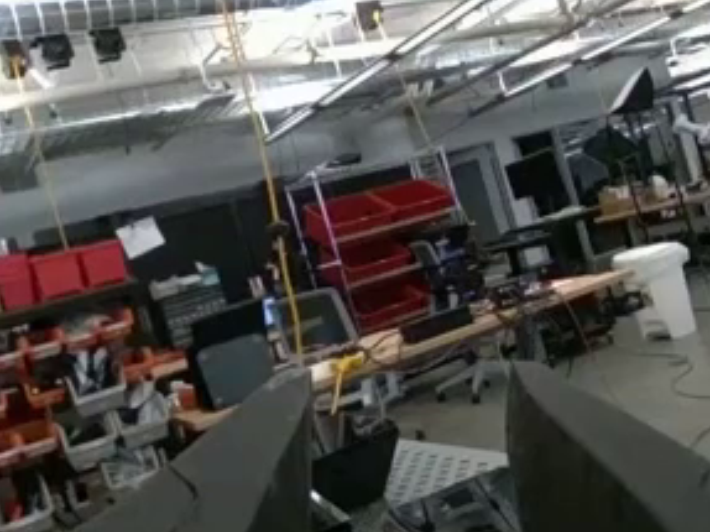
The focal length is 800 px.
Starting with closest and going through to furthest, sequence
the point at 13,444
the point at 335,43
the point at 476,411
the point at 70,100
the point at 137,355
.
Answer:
the point at 13,444, the point at 137,355, the point at 476,411, the point at 70,100, the point at 335,43

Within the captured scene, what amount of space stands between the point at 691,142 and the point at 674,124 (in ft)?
0.56

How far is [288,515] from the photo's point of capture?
0.08 metres

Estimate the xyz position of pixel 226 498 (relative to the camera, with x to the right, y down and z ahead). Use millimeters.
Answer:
(-11, 20, 68)

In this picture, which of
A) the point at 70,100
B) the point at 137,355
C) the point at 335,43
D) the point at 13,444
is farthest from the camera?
the point at 335,43

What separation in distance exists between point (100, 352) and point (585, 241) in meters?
3.87

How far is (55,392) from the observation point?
7.222ft

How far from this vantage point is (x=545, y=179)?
216.74 inches

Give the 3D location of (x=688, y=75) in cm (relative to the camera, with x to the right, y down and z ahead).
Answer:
(223.4, -127.8, 542.8)

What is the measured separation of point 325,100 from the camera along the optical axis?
205.02 inches

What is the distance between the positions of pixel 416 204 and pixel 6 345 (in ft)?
11.44

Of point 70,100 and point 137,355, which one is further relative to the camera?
point 70,100

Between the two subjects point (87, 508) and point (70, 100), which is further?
point (70, 100)

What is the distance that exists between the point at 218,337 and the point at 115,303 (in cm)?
32.1

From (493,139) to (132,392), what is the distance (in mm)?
3860

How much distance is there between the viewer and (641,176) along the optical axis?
5.54 metres

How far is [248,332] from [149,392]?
0.34 m

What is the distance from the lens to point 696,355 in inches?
170.70

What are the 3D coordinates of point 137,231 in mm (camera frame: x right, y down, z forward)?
(-1328, -211, 4829)

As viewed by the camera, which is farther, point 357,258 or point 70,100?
point 357,258

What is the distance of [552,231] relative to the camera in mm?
5375

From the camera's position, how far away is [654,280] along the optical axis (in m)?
4.51

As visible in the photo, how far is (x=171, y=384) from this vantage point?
2.51m
